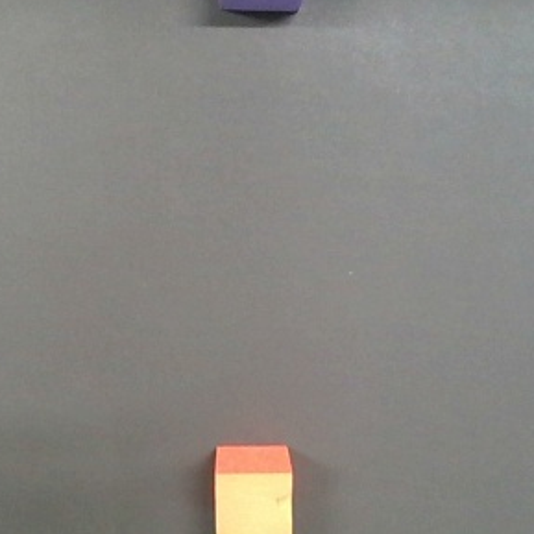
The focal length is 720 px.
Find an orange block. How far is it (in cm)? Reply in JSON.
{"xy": [254, 473], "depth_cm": 56.3}
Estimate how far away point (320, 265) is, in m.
0.59
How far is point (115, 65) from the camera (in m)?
0.56
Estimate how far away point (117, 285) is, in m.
0.60
